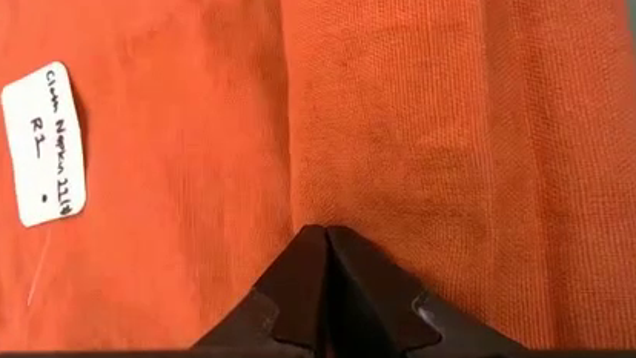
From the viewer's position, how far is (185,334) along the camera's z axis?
140 millimetres

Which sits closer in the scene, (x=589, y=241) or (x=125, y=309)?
(x=589, y=241)

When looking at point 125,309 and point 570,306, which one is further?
point 125,309

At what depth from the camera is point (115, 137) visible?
16.6 centimetres

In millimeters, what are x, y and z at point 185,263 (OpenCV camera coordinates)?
(-40, 25, 145)

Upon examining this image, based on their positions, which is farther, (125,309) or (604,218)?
(125,309)

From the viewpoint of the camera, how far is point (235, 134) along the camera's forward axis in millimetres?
145

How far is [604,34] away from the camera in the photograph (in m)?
0.11

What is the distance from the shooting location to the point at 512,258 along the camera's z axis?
0.364 feet

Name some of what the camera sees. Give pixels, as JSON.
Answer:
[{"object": "thicker folded band", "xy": [443, 83]}]

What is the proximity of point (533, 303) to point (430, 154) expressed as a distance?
38 mm

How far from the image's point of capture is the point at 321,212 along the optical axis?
0.13 m

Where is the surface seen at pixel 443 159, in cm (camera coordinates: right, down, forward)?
(2.8, -0.5, 11.6)

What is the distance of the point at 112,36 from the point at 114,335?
103 millimetres

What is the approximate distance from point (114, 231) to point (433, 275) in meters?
0.10

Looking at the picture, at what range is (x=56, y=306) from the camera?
0.17 m

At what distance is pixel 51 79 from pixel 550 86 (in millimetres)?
171

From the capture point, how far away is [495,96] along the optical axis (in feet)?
0.38
